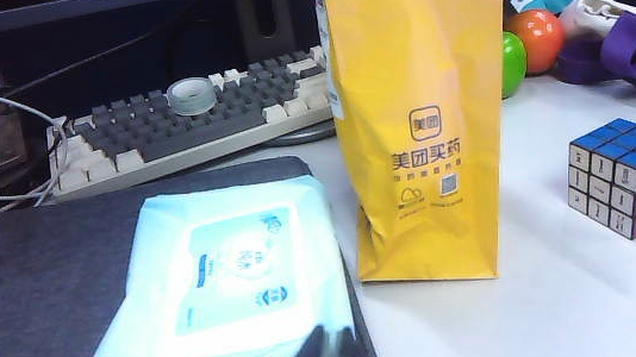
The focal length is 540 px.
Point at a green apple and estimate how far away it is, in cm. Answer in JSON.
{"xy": [513, 51], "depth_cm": 59.7}
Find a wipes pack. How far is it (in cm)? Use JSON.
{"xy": [236, 270], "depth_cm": 28.8}
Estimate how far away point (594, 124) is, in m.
0.54
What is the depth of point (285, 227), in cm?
31.9
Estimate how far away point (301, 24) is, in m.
0.70
